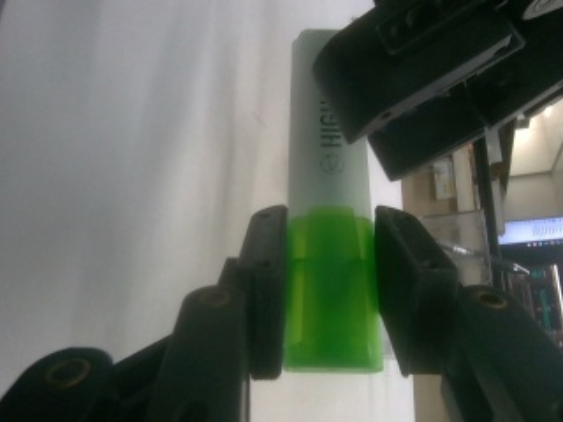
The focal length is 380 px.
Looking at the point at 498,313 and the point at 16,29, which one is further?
the point at 16,29

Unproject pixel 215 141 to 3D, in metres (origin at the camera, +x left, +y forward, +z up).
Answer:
(0.027, 0.162, 0.029)

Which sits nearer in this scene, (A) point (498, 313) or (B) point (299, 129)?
(A) point (498, 313)

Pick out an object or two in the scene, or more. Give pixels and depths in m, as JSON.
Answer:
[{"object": "highlighter", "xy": [331, 176], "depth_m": 0.091}, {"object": "lit monitor", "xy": [548, 282], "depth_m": 1.650}, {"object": "green cap", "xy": [331, 298], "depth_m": 0.078}]

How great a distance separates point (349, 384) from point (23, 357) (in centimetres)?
23.0

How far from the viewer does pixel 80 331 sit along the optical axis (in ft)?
0.329

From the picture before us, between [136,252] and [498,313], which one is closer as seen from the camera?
[498,313]

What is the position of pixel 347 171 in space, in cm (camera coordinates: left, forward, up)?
(-1.6, 9.1, 1.0)

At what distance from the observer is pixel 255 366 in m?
0.073

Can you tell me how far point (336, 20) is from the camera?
1.114 feet

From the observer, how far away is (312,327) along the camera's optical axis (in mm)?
77

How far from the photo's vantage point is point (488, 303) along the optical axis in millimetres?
64

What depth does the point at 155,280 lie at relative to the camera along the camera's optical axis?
4.90 inches

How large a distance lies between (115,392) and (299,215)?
0.051 m

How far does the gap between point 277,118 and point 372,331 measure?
159mm

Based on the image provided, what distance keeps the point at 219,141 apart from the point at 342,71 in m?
0.102

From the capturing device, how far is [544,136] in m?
3.112

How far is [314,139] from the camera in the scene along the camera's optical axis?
9.7 cm
